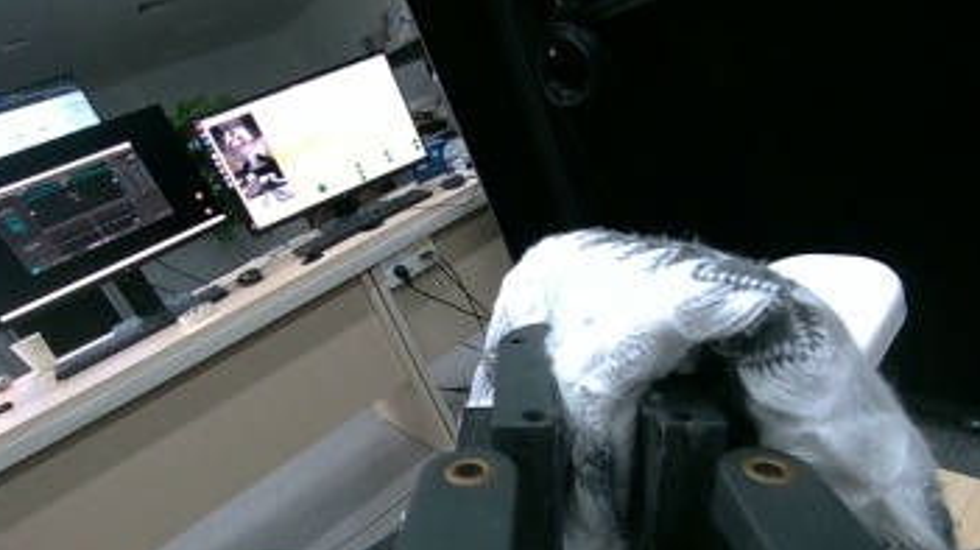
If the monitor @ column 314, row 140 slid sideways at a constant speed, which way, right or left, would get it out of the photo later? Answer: right
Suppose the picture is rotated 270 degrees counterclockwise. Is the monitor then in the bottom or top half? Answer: top
